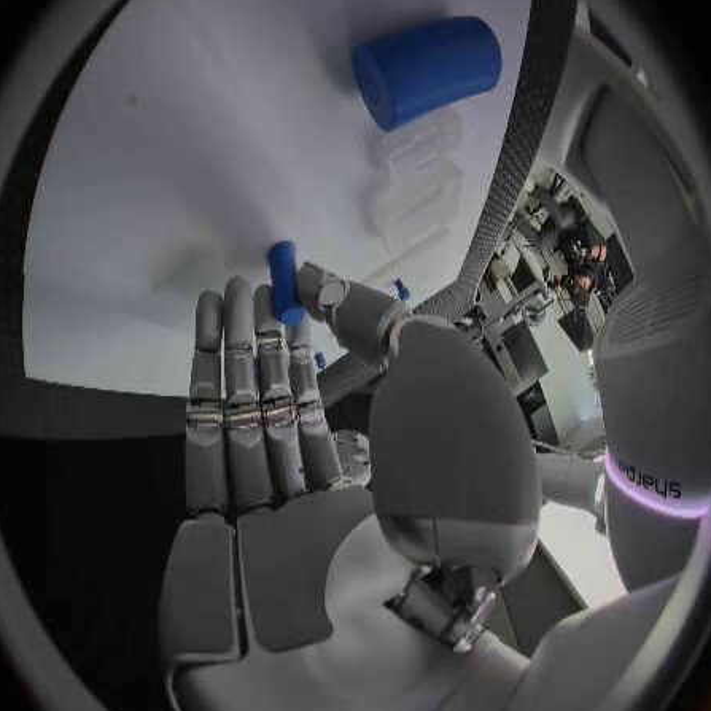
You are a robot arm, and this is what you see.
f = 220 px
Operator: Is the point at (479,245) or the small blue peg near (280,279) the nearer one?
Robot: small blue peg near (280,279)
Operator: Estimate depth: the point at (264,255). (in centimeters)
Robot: 12.4
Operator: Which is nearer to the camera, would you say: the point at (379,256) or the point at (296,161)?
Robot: point at (296,161)
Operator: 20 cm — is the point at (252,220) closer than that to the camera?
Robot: Yes.
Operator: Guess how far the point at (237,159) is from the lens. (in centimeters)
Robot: 7.2
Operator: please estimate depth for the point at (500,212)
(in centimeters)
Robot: 22.6
